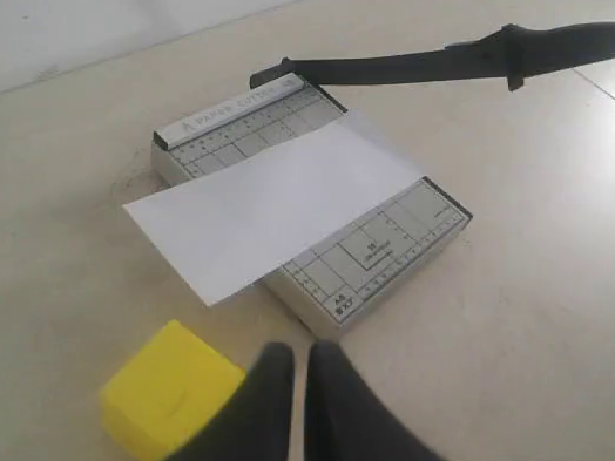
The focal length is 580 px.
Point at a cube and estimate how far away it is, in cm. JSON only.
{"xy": [164, 390], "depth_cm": 34.1}
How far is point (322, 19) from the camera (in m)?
0.73
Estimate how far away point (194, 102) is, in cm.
59.2
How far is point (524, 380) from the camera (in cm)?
46.8
